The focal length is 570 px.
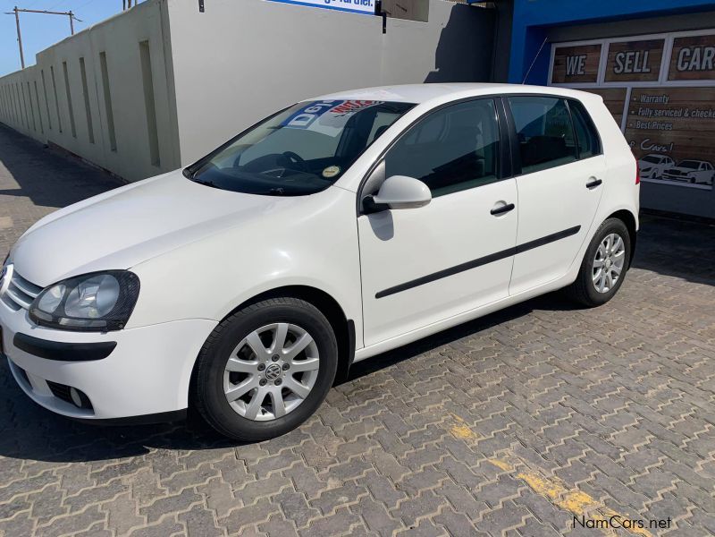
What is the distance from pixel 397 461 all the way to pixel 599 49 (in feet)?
26.2

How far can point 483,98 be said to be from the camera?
11.9ft

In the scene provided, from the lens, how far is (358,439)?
292 cm

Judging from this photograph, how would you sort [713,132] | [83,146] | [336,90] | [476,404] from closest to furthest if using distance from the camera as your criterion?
1. [476,404]
2. [713,132]
3. [336,90]
4. [83,146]

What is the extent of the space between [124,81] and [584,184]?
29.5 ft

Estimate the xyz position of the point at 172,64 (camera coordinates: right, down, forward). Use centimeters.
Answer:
(-256, -281, 780)

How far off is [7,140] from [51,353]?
2666cm

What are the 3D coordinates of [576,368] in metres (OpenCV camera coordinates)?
(1.42, 0.65, 3.67)

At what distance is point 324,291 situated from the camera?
9.37ft

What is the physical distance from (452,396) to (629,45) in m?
7.13

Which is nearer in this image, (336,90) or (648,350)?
(648,350)

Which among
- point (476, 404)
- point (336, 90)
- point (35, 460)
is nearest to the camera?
point (35, 460)

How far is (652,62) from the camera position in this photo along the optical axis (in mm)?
7926

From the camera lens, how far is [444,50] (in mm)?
10359

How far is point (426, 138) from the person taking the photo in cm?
329

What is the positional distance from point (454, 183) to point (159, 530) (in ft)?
7.66

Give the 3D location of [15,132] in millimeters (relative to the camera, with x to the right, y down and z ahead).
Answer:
(-18213, -7214, 30109)

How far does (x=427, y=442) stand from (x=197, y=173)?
220 cm

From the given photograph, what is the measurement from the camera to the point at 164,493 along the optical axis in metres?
2.53

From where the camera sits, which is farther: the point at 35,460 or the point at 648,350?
the point at 648,350

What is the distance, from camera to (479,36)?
10680mm

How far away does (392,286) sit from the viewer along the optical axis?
3119mm

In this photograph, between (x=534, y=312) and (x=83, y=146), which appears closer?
(x=534, y=312)
